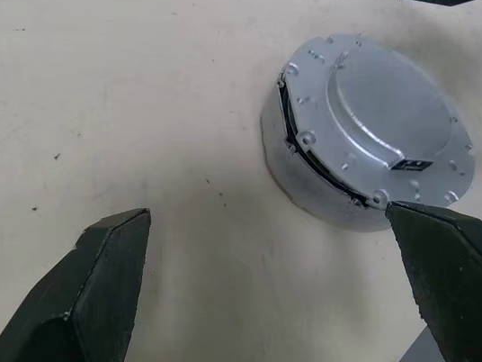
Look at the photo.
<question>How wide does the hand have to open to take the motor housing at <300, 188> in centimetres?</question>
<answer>8.8</answer>
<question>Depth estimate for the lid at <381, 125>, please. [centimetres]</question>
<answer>13.7</answer>
